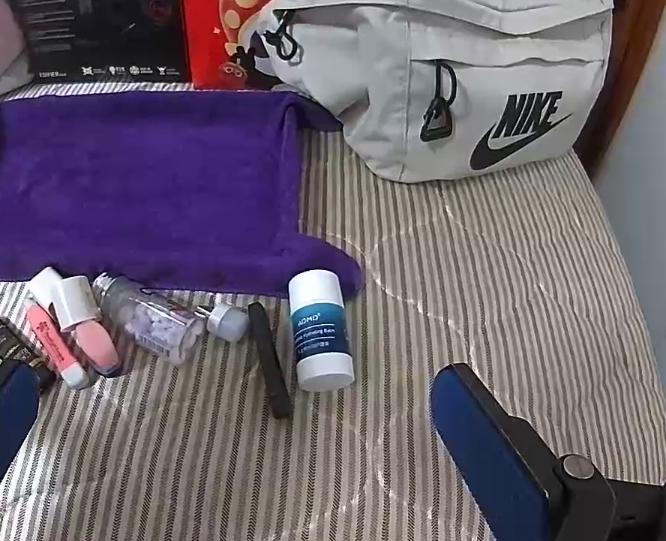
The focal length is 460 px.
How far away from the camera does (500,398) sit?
315mm

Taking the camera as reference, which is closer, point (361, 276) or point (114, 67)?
point (361, 276)

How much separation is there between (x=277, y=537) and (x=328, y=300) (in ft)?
0.51

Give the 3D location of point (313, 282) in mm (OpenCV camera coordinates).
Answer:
(-13, 8, 309)

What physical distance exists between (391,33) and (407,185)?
0.15m

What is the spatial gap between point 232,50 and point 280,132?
0.12 metres

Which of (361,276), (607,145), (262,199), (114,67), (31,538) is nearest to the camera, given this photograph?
(31,538)

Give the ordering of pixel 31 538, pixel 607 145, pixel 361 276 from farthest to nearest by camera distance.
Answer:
pixel 607 145
pixel 361 276
pixel 31 538

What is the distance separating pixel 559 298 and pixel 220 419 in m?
0.30

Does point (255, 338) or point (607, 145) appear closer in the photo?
point (255, 338)

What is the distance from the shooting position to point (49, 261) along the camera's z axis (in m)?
0.29

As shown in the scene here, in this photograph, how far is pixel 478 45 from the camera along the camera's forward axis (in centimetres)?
35.2

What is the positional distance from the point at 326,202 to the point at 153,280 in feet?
0.54

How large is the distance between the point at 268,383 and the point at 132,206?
0.656ft

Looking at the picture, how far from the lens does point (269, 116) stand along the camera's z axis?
429 millimetres

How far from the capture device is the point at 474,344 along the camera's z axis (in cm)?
33.7

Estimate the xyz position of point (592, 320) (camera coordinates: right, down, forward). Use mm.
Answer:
(235, 48, 366)

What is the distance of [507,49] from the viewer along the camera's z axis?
1.204 feet

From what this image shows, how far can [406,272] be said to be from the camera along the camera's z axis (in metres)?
0.37

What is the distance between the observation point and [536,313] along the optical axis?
360mm

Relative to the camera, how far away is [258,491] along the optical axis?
25.5 centimetres

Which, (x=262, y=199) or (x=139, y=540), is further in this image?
(x=262, y=199)

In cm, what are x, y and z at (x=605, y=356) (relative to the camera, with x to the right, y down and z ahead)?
(23.9, 7.6, 34.4)
